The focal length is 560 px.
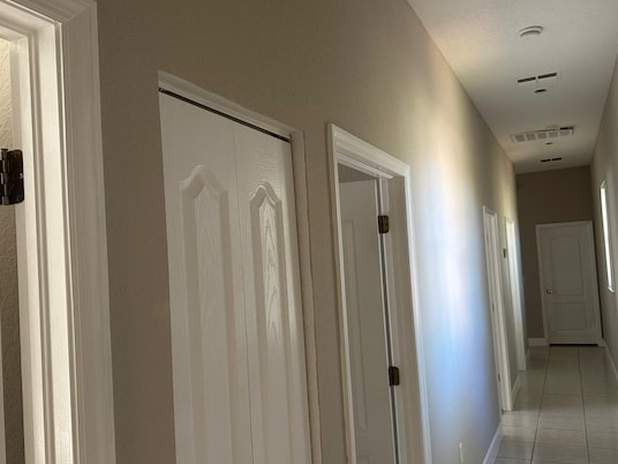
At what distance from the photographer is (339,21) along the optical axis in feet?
6.73

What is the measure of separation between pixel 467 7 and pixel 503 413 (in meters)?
4.24

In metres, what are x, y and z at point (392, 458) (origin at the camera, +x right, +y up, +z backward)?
(0.38, -1.03, -2.56)

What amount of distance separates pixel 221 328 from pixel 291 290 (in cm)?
34

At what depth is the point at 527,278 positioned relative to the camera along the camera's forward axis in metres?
9.81

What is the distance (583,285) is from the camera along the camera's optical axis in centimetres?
950

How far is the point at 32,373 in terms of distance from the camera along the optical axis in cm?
87

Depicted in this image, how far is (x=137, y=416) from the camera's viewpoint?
987 mm

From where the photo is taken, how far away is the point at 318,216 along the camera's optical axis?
175cm

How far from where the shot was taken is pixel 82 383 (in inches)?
34.1

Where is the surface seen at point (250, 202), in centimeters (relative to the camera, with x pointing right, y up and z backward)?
(-15, 8, -147)

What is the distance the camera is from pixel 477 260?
4721 millimetres

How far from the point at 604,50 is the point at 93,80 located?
4066 mm

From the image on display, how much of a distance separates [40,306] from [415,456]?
6.93 feet

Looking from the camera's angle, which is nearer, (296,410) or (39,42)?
(39,42)

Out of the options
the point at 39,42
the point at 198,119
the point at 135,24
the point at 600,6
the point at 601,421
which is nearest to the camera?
the point at 39,42

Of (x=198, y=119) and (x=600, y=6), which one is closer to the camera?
(x=198, y=119)

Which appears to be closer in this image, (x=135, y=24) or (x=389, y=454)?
(x=135, y=24)

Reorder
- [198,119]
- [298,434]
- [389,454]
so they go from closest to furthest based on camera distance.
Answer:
1. [198,119]
2. [298,434]
3. [389,454]

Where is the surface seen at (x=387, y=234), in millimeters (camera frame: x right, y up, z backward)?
(367, -14, -2611)

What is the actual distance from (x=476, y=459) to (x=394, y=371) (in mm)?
1718

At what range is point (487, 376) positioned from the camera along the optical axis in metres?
4.63

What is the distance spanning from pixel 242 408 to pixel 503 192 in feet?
20.6
